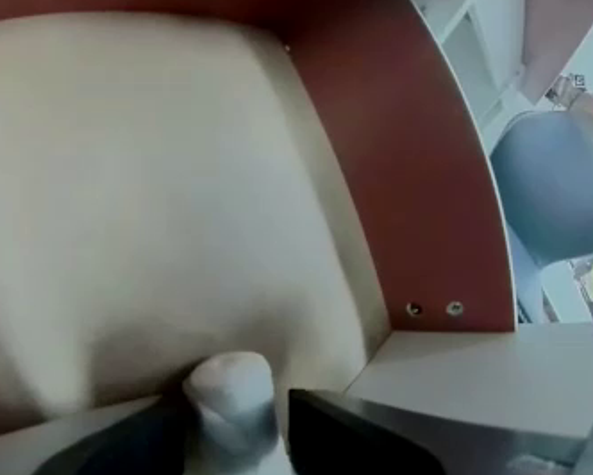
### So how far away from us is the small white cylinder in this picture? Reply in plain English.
The distance from the camera to the small white cylinder comes out to 9.2 cm.

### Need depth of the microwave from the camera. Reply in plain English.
I don't see a microwave.

